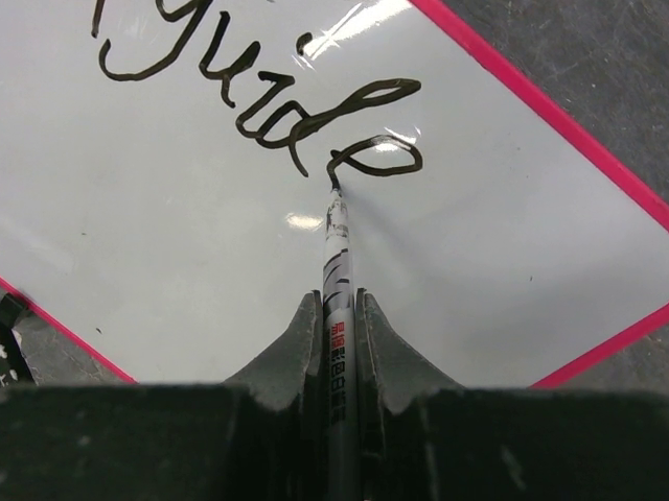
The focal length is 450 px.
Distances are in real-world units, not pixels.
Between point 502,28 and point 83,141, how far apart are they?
1.062ft

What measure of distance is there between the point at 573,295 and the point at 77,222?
0.792ft

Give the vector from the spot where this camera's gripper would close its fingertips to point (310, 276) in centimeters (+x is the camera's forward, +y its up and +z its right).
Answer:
(5.1, 0.6, -1.3)

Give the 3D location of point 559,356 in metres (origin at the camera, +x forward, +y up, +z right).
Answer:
(0.178, -0.043, 0.091)

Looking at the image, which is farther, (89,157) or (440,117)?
(89,157)

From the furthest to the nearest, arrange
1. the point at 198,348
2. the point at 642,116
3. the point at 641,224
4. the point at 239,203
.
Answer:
1. the point at 642,116
2. the point at 198,348
3. the point at 239,203
4. the point at 641,224

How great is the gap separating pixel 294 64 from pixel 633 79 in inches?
13.81

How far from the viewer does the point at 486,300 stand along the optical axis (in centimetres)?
17.8

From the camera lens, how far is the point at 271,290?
8.40 inches

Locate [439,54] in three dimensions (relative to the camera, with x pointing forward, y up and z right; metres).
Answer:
(0.148, 0.065, 0.035)

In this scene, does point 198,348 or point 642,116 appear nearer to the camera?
point 198,348

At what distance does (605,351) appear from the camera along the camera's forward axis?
172mm

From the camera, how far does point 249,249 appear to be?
207 mm

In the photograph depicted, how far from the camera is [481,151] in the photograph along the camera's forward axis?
0.155 meters

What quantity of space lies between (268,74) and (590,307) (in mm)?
149

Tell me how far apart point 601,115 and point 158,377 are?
394mm

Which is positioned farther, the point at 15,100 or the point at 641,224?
the point at 15,100

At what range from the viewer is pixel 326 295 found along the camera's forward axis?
13.6 centimetres

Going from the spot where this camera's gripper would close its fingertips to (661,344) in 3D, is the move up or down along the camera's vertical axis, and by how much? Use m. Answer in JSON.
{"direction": "down", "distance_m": 0.062}

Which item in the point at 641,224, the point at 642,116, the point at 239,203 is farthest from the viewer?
the point at 642,116

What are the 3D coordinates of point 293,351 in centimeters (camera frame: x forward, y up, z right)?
(9.4, -2.1, -0.8)

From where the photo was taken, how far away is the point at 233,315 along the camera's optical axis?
230 millimetres

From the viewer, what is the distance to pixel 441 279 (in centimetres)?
17.9

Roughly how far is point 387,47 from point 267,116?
2.08 inches

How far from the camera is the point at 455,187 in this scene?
0.162 metres

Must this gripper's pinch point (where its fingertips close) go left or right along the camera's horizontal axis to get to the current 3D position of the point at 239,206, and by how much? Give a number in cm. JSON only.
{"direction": "left", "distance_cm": 4.4}

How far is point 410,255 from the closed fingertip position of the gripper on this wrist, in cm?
4.3
